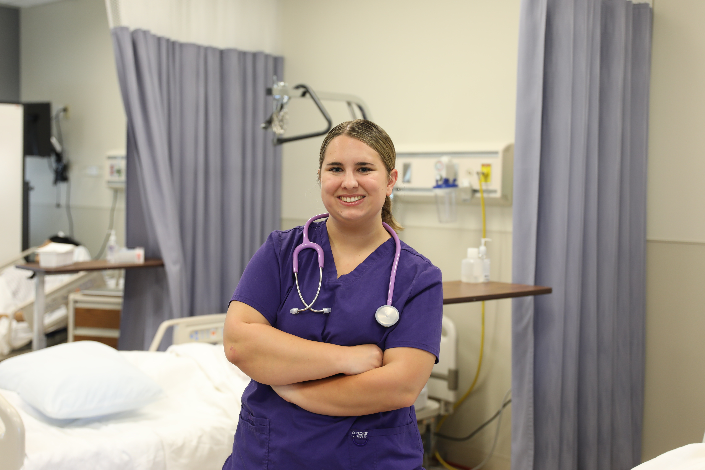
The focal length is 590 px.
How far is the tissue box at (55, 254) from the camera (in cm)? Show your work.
Opposite edges: (36, 252), (73, 252)
Actual size ~ 18.7 cm
Size in the image = 73 - 36 = 37 px
Depth = focal length * actual size / size in the image = 590 * 18.7 / 37 = 298.2 cm
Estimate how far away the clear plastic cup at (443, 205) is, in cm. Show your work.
Opposite edges: (444, 188), (444, 222)
Actual size ~ 17.2 cm
Size in the image = 222 - 188 = 34 px
Depth = focal length * actual size / size in the image = 590 * 17.2 / 34 = 298.5 cm
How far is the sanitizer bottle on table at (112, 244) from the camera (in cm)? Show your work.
Opposite edges: (115, 230), (106, 260)
Actual size ~ 16.9 cm
Size in the image = sqrt((115 - 106)**2 + (260 - 230)**2) = 31 px
Depth = focal length * actual size / size in the image = 590 * 16.9 / 31 = 321.6 cm
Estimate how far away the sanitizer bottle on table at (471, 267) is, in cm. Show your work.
Opposite edges: (472, 247), (472, 282)
Actual size ~ 14.2 cm
Size in the image = 282 - 247 = 35 px
Depth = focal length * actual size / size in the image = 590 * 14.2 / 35 = 239.4 cm
